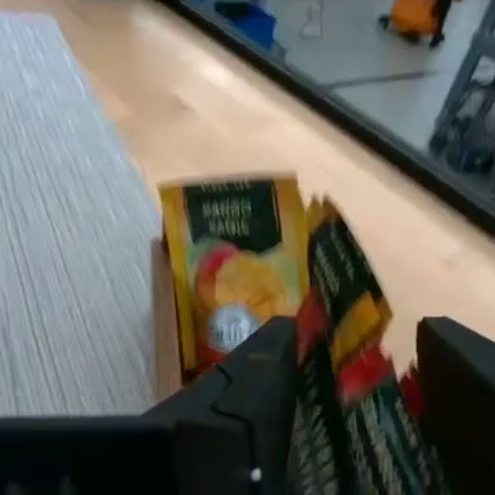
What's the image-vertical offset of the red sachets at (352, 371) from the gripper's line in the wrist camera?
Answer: 2.4 centimetres down.
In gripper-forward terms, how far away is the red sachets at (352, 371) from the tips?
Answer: 1.3 centimetres.
